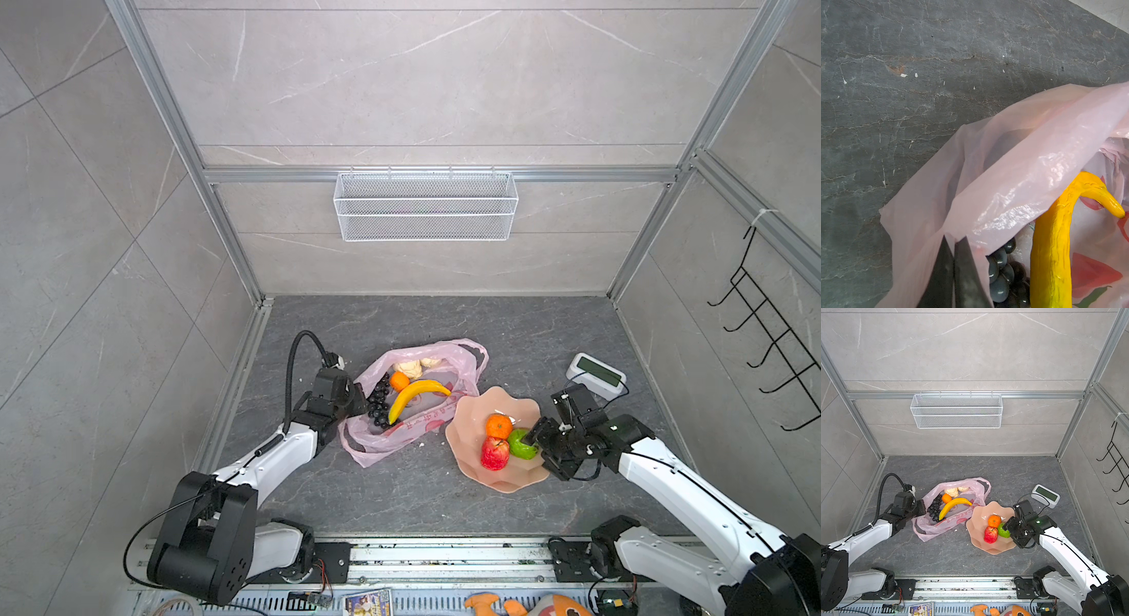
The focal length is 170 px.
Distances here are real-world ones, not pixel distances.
Between the spot at <958, 37> and the spot at <909, 289>, the distance is 25.4 cm.
From the lens, the spot at <841, 297> is about 12.5 cm away.
Depth comparison of the spot at <936, 74> and the spot at <1125, 66>: the farther is the spot at <1125, 66>.
